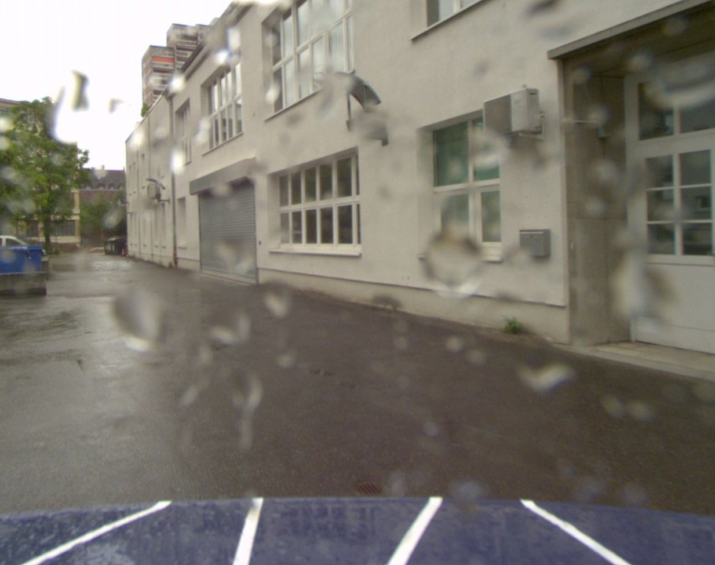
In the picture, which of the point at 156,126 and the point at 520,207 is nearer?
the point at 520,207

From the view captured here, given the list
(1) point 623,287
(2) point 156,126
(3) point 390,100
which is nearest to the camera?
(1) point 623,287

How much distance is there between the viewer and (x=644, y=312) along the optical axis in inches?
277

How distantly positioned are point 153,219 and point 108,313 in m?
20.0

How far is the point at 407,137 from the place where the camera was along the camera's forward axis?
9.06 m

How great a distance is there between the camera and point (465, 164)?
8935 millimetres

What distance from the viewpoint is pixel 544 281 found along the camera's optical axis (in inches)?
280

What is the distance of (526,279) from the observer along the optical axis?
7.29 metres

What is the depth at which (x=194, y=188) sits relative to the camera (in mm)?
19820

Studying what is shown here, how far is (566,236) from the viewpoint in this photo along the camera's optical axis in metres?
6.78

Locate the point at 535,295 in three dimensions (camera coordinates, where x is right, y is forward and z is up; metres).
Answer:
(2.14, 7.24, -0.14)

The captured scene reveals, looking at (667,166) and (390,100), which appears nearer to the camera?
(667,166)

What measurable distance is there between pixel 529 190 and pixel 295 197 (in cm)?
846

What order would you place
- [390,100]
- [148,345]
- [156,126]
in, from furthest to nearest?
[156,126] → [390,100] → [148,345]

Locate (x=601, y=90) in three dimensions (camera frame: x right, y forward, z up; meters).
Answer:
(2.77, 6.67, 2.28)

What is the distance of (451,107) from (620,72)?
7.81ft

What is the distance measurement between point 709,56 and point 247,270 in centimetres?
1264

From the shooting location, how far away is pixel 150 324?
362 inches

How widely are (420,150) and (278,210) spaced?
21.7 ft

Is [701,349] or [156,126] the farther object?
[156,126]

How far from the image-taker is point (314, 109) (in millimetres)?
11696

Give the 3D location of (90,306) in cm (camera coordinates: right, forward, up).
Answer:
(-629, 1149, -60)

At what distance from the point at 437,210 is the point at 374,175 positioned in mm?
1531
